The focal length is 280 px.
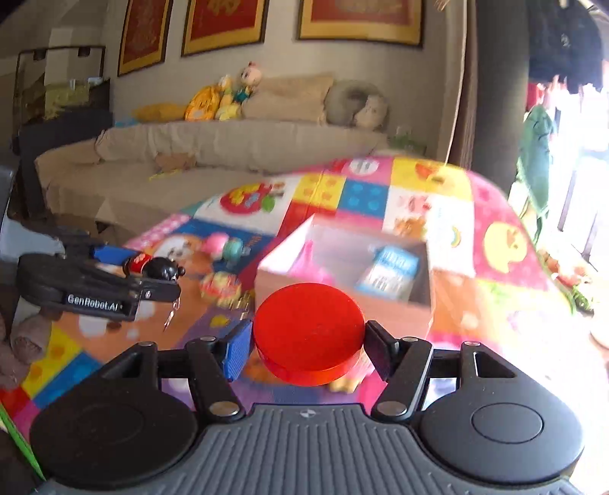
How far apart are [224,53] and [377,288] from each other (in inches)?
72.66

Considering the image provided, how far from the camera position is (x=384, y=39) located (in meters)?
1.113

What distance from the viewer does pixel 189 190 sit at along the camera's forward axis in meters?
1.087

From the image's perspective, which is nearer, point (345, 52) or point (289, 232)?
point (289, 232)

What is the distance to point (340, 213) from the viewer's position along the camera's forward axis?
1.886ft

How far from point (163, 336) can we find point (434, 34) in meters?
1.654

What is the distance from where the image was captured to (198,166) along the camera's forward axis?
150.8cm

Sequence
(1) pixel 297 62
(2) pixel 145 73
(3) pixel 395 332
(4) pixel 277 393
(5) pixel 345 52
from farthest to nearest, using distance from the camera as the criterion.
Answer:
(2) pixel 145 73, (1) pixel 297 62, (5) pixel 345 52, (3) pixel 395 332, (4) pixel 277 393

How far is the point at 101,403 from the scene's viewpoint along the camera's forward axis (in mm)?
47

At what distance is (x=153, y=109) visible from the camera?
4.992 feet

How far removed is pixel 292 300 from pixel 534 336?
435 mm

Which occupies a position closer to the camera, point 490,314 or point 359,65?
point 490,314

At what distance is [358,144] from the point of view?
3.980 ft

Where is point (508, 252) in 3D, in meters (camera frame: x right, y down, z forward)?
(0.435, -0.010, 0.506)

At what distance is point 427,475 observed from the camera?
0.035 meters

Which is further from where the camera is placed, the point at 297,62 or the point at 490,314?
the point at 297,62

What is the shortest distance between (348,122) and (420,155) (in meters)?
0.420

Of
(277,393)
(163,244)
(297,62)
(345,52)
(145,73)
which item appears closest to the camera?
(277,393)

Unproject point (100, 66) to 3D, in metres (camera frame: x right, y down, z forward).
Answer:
(-2.055, -1.889, 1.740)

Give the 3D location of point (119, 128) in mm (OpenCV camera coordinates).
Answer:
(-1467, -996, 1677)

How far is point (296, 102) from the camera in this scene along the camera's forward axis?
1.285 metres

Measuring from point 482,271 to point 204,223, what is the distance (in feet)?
1.901

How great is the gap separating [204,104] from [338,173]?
1405mm
